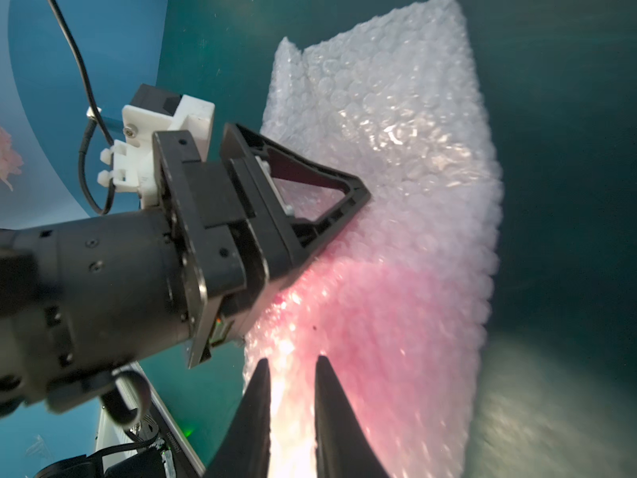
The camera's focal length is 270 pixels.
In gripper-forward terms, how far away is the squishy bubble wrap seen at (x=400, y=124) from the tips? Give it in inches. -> 3.5 in.
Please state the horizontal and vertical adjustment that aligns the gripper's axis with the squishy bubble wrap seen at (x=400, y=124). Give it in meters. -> 0.060 m to the right and 0.071 m up.
